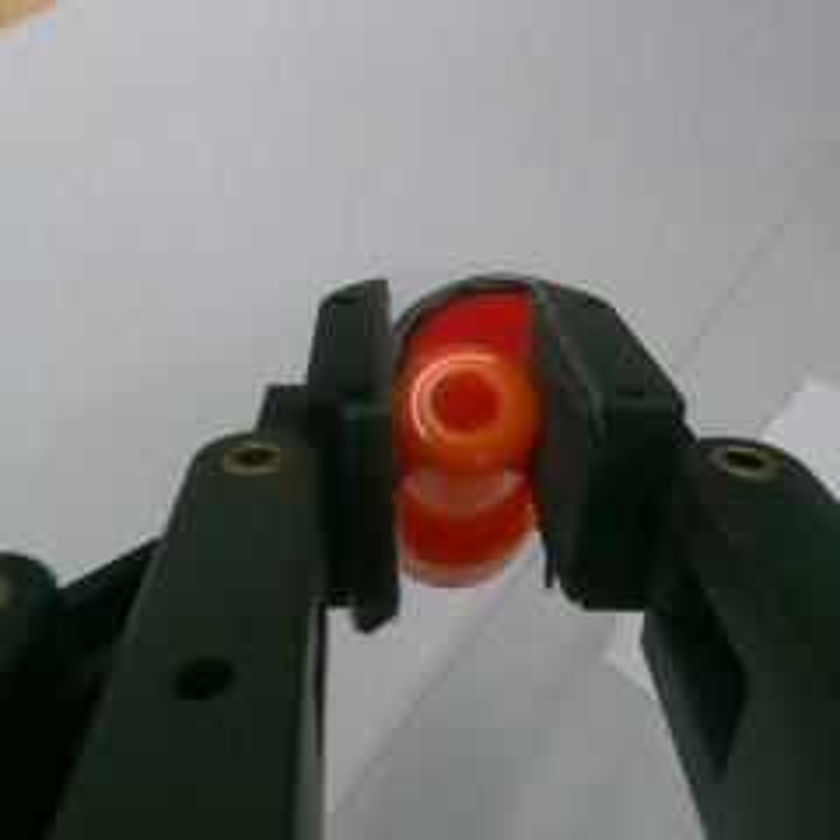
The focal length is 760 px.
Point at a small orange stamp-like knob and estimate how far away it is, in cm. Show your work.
Pixel: (463, 393)
Endpoints: (467, 344), (467, 582)
Size in the image = 582 − 344 = 238 px
Physical size ≈ 3.5 cm
Depth = focal length × physical size / size in the image = 760 × 3.5 / 238 = 11.2 cm
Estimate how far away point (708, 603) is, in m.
0.078
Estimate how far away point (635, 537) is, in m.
0.087
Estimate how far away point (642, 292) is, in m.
0.231
